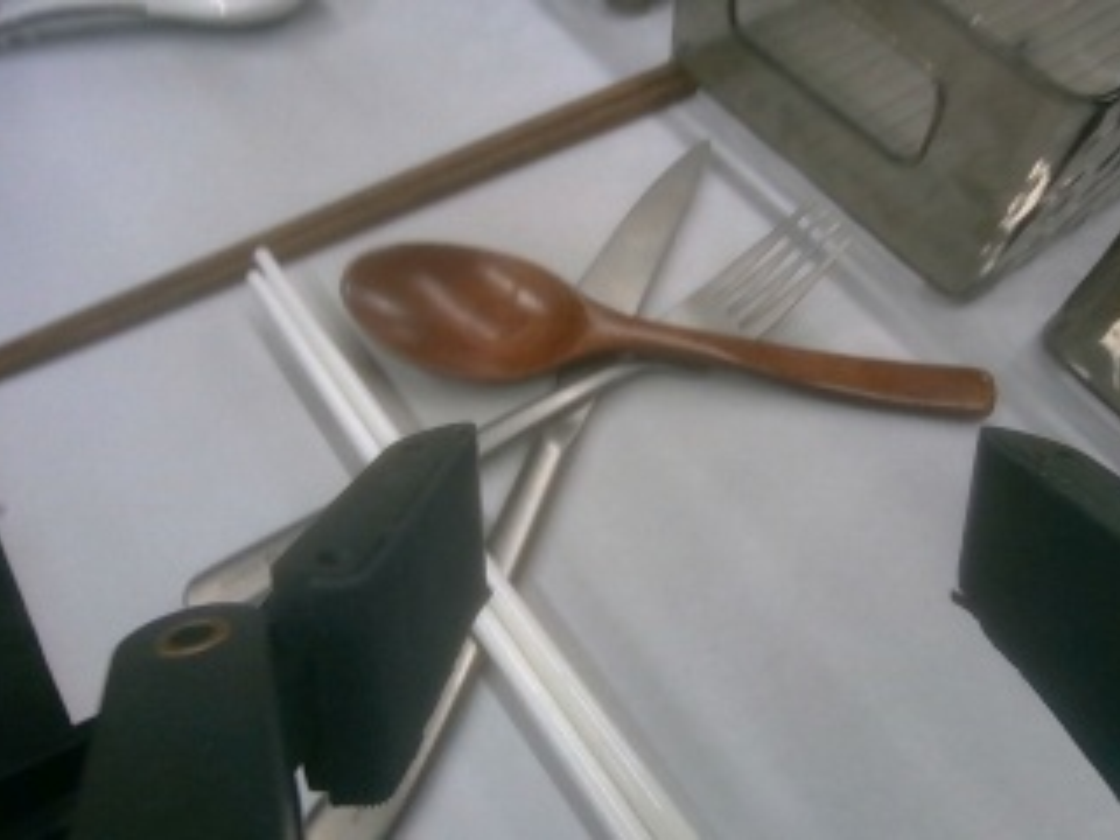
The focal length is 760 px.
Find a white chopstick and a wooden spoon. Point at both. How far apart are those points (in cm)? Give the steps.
White chopstick: pixel (631, 803), depth ≈ 16.5 cm
Wooden spoon: pixel (467, 309), depth ≈ 20.8 cm
Difference across the image ≈ 12.3 cm
Depth difference = 20.8 − 16.5 = 4.3 cm
Straight-line distance = √(difference across the image² + depth difference²) = √(12.3² + 4.3²) = 13.0 cm
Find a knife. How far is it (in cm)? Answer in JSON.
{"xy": [624, 264], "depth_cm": 23.7}
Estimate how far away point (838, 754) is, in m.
0.172
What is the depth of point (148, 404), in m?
0.204
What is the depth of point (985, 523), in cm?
9.4
